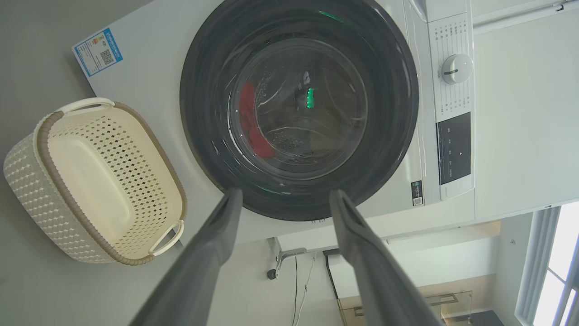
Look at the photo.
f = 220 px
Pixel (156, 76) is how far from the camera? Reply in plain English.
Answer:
Maybe 37.8 cm.
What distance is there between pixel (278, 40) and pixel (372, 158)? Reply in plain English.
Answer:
roughly 26.3 cm
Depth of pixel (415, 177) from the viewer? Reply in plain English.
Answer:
Around 45.1 cm.
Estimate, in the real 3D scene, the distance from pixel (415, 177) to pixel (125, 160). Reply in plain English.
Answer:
About 57.0 cm, straight-line.
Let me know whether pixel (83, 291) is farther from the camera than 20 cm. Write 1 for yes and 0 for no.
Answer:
1
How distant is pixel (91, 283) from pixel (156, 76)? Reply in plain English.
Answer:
roughly 39.9 cm
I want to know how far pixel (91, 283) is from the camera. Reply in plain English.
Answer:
Roughly 39.2 cm from the viewpoint.
